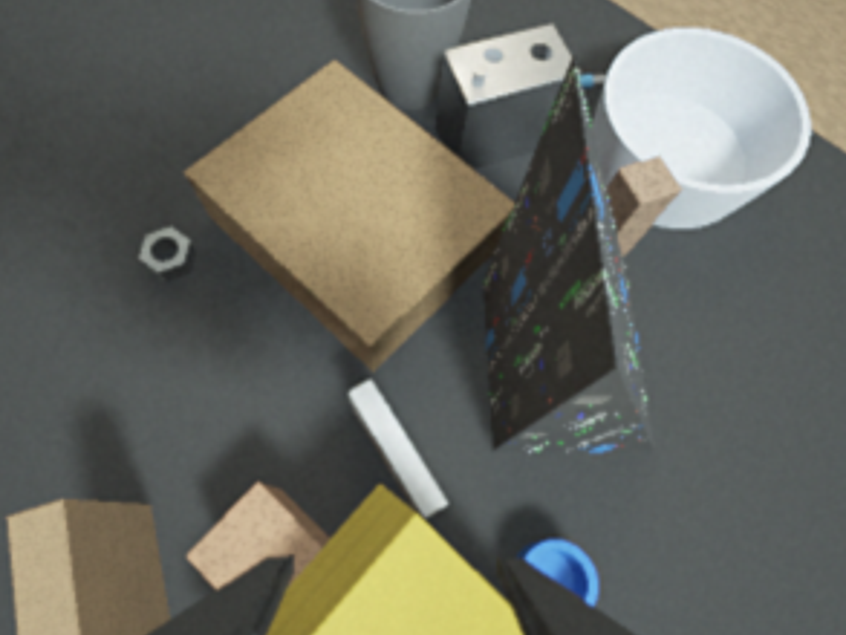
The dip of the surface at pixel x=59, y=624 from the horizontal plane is 1°.
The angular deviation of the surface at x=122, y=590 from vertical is 0°.
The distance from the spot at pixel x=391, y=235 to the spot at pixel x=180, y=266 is 5 inches.
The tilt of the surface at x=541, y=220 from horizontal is 90°.
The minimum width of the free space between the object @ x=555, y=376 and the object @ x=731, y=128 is 2 inches.
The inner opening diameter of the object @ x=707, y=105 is 4 inches.
